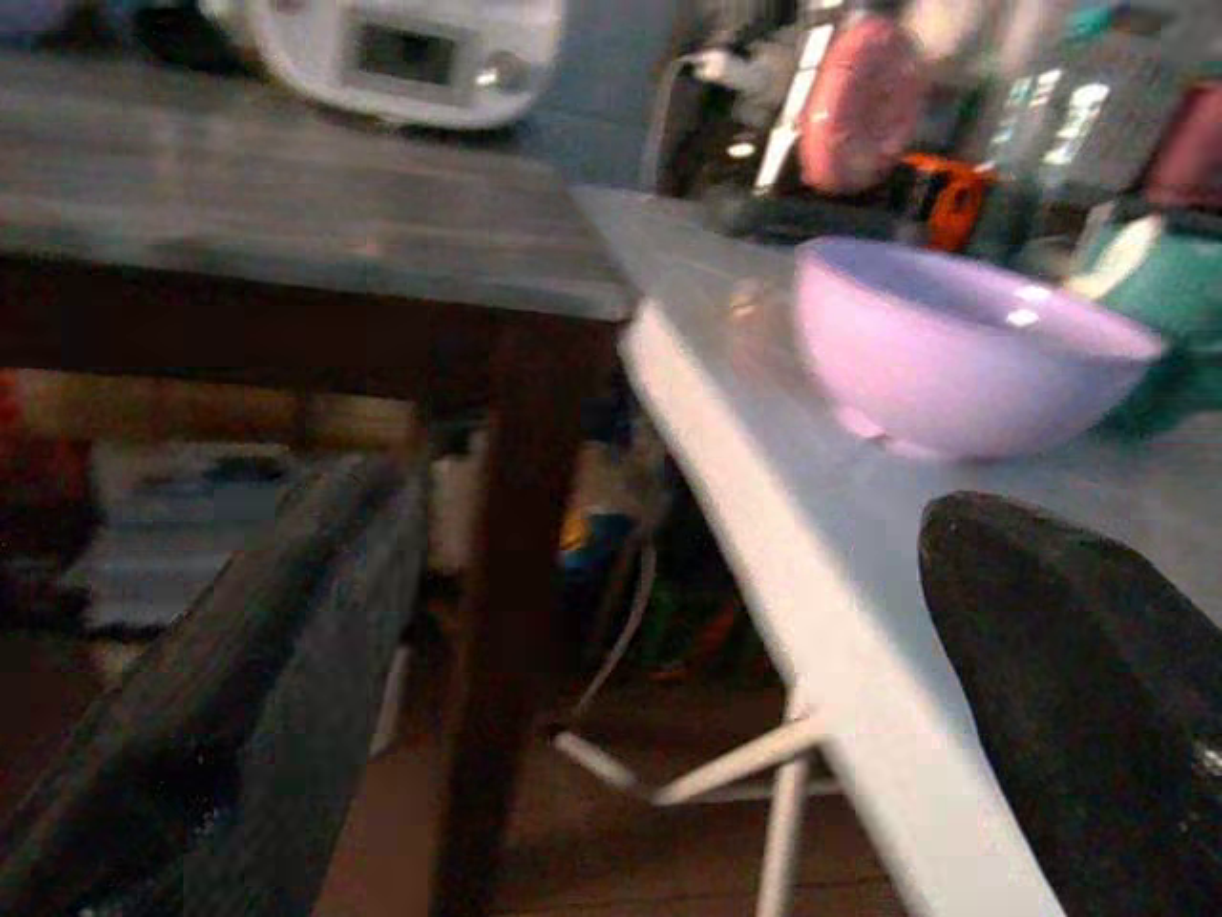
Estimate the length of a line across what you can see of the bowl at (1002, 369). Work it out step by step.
Real size ≈ 12.3 cm
Endpoints: (795, 328), (1126, 394)
Size in pixels = √((1126 - 795)² + (394 - 328)²) = 338 px
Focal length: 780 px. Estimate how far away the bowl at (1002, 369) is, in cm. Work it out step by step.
Distance from the camera = focal length · real size / size in pixels = 780 · 12.3 / 338 = 28.4 cm
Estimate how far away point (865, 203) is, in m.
0.727
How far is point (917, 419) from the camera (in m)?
0.296
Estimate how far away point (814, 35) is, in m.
0.669
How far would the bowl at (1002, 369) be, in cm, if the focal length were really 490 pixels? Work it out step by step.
Distance from the camera = focal length · real size / size in pixels = 490 · 12.3 / 338 = 17.8 cm
